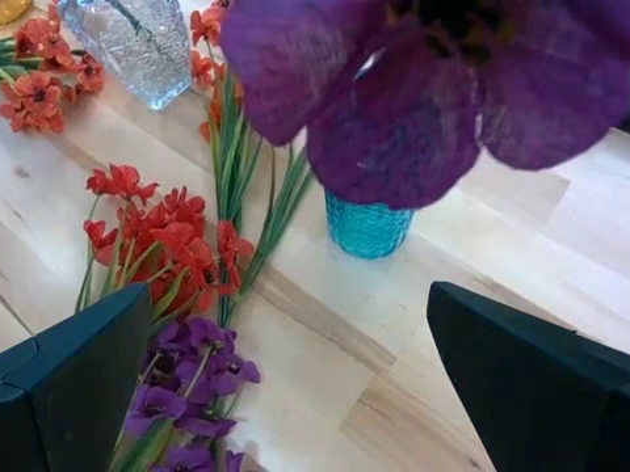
Question: If the image were rotated 90 degrees clockwise, would the blue vase at [369, 227] be above or below the small purple blossom at [155, 404]?
Answer: below

Question: Is the horizontal gap from the small purple blossom at [155, 404] to the left edge bigger than half the image width?
Answer: no

Question: From the camera's view, does the blue vase at [369, 227] add to the count of things on the gripper's right side?
Answer: yes

